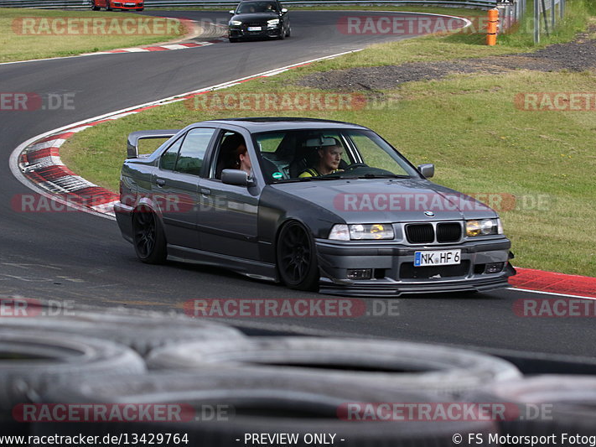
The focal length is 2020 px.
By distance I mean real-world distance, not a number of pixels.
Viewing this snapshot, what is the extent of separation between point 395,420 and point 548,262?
15.4 meters

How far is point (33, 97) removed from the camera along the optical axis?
45664 millimetres

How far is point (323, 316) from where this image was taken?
1488 centimetres

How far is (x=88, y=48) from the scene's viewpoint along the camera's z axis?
67723 millimetres

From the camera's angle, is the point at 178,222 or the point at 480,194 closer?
the point at 178,222

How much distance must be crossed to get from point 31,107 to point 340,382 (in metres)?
38.8

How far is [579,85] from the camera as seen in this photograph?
159 feet

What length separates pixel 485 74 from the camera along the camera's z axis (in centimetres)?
4946

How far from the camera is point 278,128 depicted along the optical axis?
1864cm

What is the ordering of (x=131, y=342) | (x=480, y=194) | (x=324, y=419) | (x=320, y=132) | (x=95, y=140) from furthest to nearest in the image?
1. (x=95, y=140)
2. (x=480, y=194)
3. (x=320, y=132)
4. (x=131, y=342)
5. (x=324, y=419)

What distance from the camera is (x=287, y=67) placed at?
51.0m

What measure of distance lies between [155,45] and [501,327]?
5239cm

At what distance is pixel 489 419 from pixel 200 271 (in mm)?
13265

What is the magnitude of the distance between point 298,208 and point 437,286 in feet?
4.31

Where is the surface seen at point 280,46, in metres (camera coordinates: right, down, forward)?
(-0.54, -5.46, 62.28)

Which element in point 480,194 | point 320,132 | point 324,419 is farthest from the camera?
point 480,194

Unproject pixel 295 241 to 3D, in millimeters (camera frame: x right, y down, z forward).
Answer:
(-21, 146, 16703)

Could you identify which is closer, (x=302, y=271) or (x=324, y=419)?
(x=324, y=419)

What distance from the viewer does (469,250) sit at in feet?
54.8

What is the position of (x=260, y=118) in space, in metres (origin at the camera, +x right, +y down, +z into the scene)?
(-0.37, -1.04, 19.95)

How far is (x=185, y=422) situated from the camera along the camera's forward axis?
5.71 meters

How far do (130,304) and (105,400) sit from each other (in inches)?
360

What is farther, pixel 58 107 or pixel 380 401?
pixel 58 107
